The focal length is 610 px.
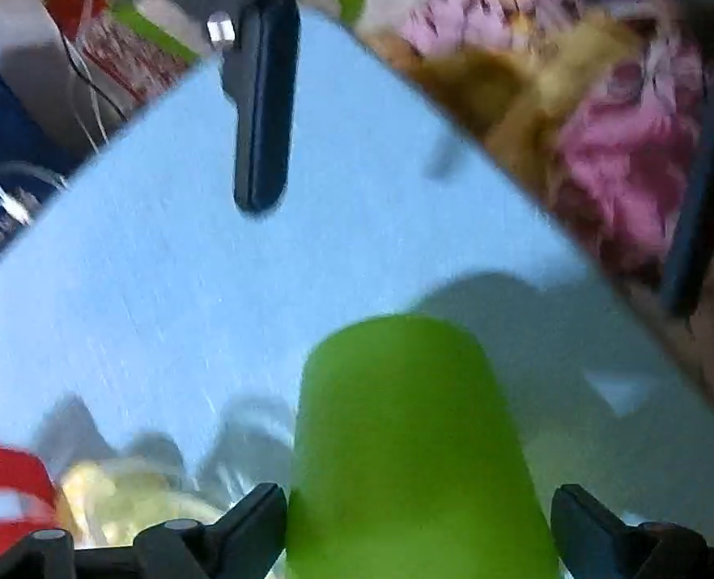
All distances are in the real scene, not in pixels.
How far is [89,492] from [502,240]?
18.3cm

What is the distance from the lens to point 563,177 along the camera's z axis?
0.923 feet

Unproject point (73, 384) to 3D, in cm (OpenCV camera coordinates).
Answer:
(-13.9, 4.2, 26.8)

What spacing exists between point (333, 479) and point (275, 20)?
111 mm

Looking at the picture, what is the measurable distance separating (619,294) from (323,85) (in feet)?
0.559

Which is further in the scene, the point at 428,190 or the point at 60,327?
the point at 60,327

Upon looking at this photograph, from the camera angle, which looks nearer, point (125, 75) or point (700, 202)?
point (700, 202)

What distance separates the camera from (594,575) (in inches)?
4.23

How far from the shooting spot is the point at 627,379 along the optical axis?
0.184m

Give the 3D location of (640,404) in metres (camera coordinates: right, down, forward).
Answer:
(0.092, 0.036, 0.179)

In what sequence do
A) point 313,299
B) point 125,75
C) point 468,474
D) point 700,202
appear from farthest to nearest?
point 125,75 → point 313,299 → point 468,474 → point 700,202

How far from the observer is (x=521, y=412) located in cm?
19.2

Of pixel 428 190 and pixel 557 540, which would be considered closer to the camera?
pixel 557 540

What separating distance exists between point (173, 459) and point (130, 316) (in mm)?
74

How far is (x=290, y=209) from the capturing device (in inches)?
10.17

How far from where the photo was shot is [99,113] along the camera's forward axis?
65.3 cm

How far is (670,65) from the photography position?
0.270m

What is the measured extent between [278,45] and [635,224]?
18.1cm

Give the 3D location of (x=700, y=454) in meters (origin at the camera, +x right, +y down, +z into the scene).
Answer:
(0.110, 0.051, 0.166)

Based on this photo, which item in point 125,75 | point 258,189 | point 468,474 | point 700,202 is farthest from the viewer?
point 125,75

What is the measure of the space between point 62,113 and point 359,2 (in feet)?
1.221

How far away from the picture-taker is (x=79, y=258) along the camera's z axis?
29.8 centimetres

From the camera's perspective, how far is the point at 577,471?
0.178 meters
